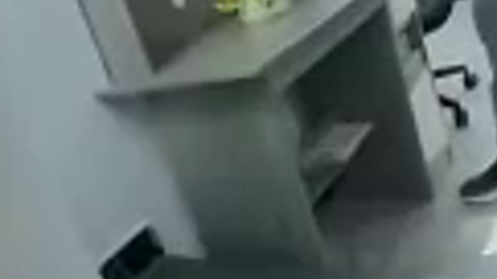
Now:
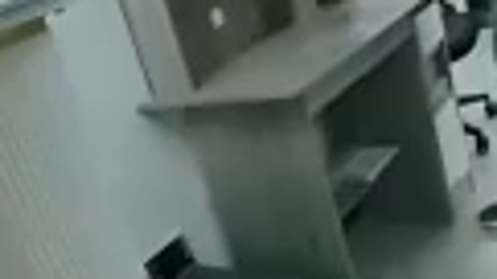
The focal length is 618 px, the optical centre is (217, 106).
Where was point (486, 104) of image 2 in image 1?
[464, 76]
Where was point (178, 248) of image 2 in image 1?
[146, 238]
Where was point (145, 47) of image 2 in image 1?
[100, 30]
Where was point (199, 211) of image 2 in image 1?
[166, 199]
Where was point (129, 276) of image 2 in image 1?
[73, 269]
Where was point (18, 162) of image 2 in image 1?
out of view
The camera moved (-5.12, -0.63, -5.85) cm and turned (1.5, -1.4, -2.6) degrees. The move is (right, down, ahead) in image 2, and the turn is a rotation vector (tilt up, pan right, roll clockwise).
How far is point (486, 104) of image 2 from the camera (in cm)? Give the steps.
In image 1: (464, 76)
Lens distortion: too large to triangulate
Depth by eye ≈ 247.7 cm
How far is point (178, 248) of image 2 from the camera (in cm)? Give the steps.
In image 1: (146, 238)
Lens distortion: small
With the camera's turn undone = (146, 238) rotated by (-1.5, 1.4, 2.6) degrees = (155, 252)
Shift in x = 155 - 178 = -23 px
Pixels from centre = 155 - 217 = -62 px
Depth = (focal length · move right - pixels from centre · move ahead) / shift = (618 · (-5.12) - (-62) · (-5.85)) / (-23) = (-3164.16 - 362.7) / (-23) = -3526.86 / (-23) = 153.3 cm
